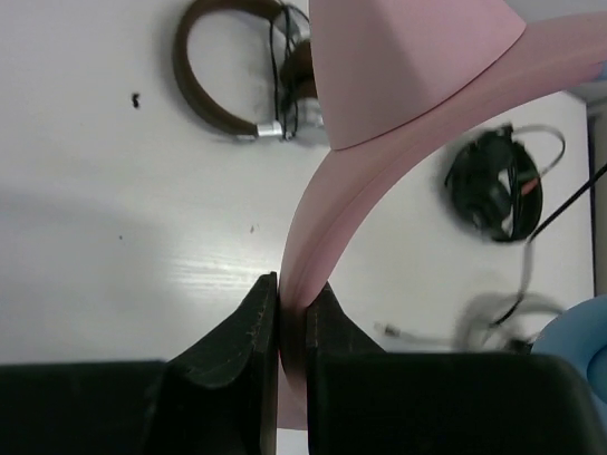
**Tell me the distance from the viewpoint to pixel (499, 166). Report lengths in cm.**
About 60.1 cm.

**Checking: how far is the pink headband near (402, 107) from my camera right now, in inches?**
Somewhere near 3.6 in.

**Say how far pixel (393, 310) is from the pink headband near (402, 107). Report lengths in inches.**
About 19.2 in.

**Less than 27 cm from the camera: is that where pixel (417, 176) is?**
No.

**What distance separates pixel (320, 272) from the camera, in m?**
Maybe 0.111 m.

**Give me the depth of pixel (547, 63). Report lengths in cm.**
Depth: 8.2 cm.

